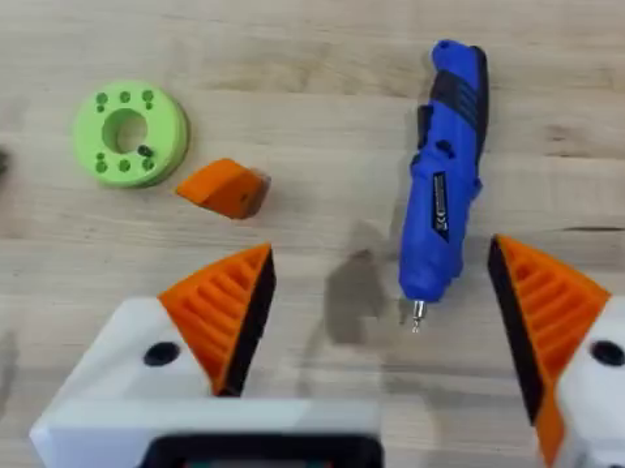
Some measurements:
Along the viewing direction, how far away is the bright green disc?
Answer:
0.384 meters.
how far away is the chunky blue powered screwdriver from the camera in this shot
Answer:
0.362 meters.
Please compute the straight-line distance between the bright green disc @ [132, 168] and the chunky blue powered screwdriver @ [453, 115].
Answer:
0.258 meters.
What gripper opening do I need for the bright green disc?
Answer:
0.090 meters.
